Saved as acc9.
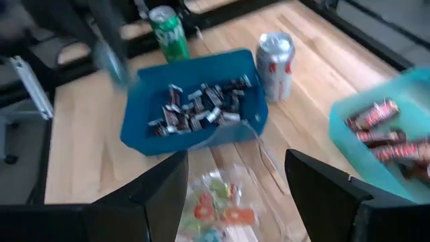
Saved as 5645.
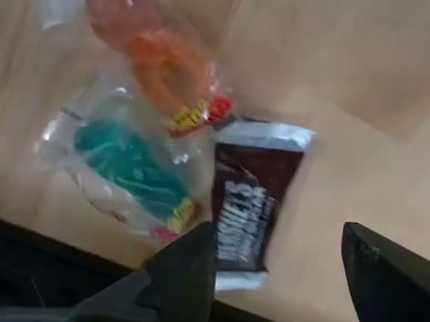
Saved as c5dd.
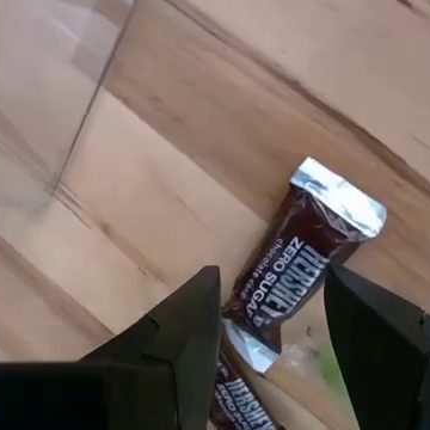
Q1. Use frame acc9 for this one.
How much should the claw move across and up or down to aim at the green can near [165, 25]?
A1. left 12.6 cm, up 8.4 cm

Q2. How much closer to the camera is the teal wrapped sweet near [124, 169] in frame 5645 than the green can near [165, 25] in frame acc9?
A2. 34.6 cm

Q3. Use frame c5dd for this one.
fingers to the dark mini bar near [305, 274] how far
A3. about 1.7 cm

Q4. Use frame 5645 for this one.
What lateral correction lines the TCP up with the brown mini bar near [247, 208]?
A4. left 1.2 cm

